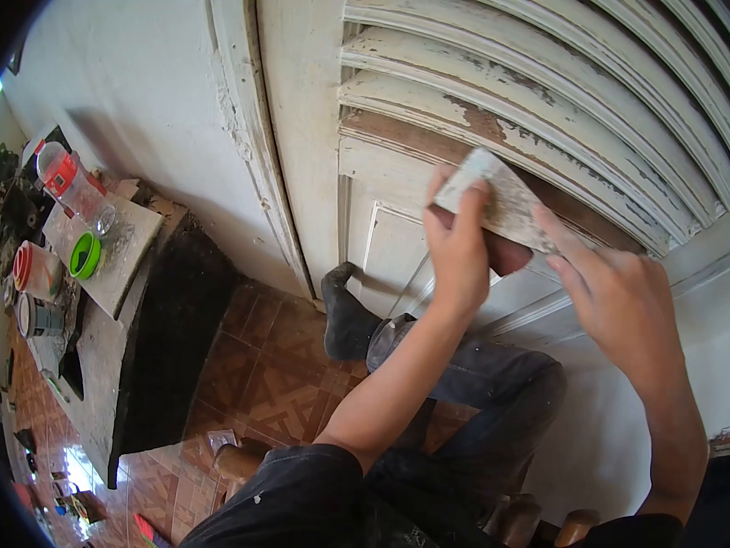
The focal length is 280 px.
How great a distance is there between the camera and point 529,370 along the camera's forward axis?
43.2 cm

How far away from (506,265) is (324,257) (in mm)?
436

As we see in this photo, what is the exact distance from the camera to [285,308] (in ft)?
3.43

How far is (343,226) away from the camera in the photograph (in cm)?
48.6

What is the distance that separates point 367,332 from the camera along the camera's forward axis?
0.52 metres

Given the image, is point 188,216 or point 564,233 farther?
point 188,216

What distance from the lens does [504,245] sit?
0.21 m

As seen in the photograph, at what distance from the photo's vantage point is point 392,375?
26.9 centimetres

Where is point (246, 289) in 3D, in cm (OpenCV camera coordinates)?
(-47.0, 6.2, 104.5)

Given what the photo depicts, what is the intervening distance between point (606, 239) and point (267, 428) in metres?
1.08

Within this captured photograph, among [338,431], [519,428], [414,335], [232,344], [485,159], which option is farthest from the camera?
[232,344]

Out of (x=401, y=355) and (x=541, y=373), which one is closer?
(x=401, y=355)

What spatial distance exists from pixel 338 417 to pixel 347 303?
0.882 feet

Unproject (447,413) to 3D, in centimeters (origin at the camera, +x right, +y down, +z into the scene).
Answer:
(29.3, 51.1, 90.4)

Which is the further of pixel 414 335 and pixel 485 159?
pixel 414 335

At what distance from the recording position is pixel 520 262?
0.713 feet

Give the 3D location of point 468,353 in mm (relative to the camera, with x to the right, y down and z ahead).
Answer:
(190, 148, 482)

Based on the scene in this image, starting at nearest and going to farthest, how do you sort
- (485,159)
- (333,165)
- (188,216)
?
(485,159) → (333,165) → (188,216)

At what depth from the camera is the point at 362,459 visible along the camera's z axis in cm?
28.7

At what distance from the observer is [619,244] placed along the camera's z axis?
246 mm

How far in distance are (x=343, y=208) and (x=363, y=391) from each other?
0.27m

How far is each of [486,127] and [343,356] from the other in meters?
0.44

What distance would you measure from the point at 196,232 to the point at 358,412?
2.321 ft
